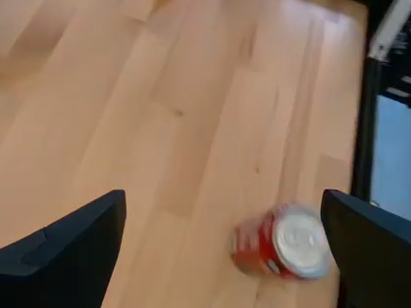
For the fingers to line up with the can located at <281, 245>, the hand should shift 6 cm to the right.
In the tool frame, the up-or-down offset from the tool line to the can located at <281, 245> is 10 cm down.
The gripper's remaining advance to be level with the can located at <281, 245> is 11 cm.
